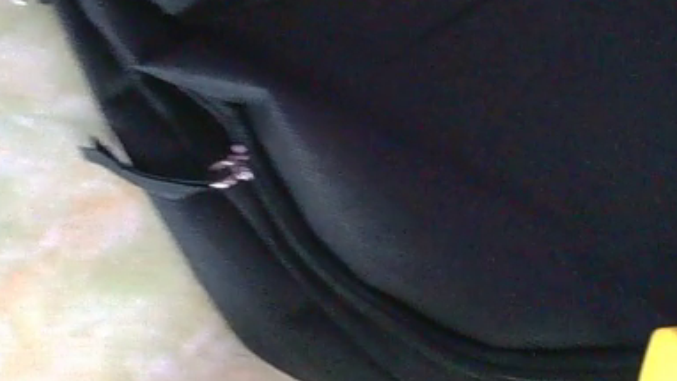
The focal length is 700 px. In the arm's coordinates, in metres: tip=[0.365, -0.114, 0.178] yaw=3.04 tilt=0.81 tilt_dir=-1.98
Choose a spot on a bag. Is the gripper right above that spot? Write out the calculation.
Bag: at (474, 66)
Spot straight below the gripper: (164, 293)
Offset right in the image: about 0.108 m
Offset up in the image: about 0.084 m
Image right, in the arm's axes = (cos(yaw), sin(yaw)) = (cos(3.04), sin(3.04)) = (-0.995, 0.101)
Image up, in the arm's axes = (-sin(yaw), cos(yaw)) = (-0.101, -0.995)
Move = offset right * image right + offset up * image up = 0.108 * (-0.995, 0.101) + 0.084 * (-0.101, -0.995) = (-0.116, -0.073) m
Goal = tip + move = (0.365, -0.114) + (-0.116, -0.073) = (0.249, -0.187) m
Distance to move = sqrt((-0.116)^2 + (-0.073)^2) = 0.137 m
Lined up (within 0.02 m)? 0.137 >= 0.02, so no
